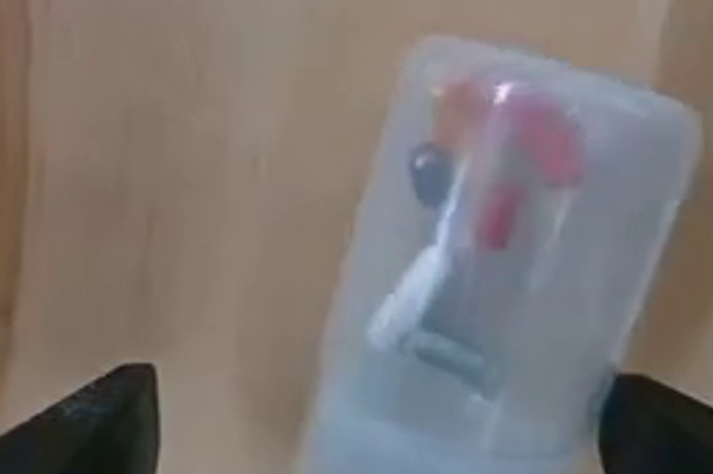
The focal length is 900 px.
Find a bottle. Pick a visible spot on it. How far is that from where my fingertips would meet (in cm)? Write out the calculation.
Where the fingertips would meet: at (394, 420), depth ~ 11.0 cm
Bottle: at (536, 159), depth ~ 9.8 cm
Forward = object depth - fingertip depth = 9.8 - 11.0 = -1.2 cm
Right of the fingertips ~ 1.4 cm
Down from the fingertips ~ -3.0 cm
Distance = sqrt(forward**2 + right**2 + down**2) = sqrt((-1.2)**2 + 1.4**2 + (-3.0)**2) = 3.5 cm
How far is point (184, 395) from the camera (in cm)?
12.3
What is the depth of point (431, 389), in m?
0.103
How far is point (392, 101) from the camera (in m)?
0.117
